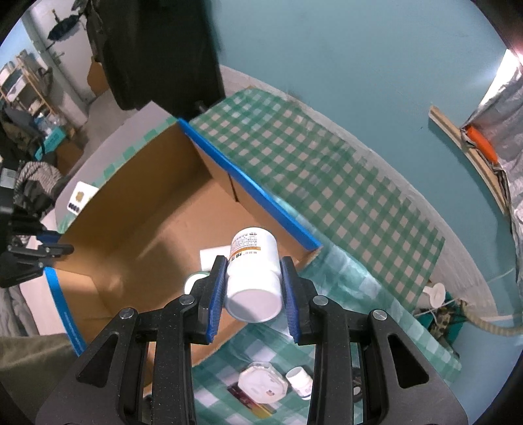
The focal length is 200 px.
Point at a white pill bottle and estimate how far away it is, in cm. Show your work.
Pixel: (255, 271)
Edge pixels: (227, 275), (281, 275)
Size in pixels = 281 − 227 = 54 px
Physical size ≈ 2.7 cm
Depth = focal length × physical size ÷ size in pixels = 200 × 2.7 ÷ 54 = 10.0 cm
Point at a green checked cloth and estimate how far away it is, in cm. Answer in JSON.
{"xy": [327, 183], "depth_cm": 65.3}
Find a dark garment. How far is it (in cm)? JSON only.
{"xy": [163, 49], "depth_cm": 62.7}
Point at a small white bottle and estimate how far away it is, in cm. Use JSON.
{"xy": [299, 381], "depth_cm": 18.2}
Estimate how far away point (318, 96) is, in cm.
66.1
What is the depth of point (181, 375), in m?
0.040
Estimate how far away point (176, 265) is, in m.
0.270
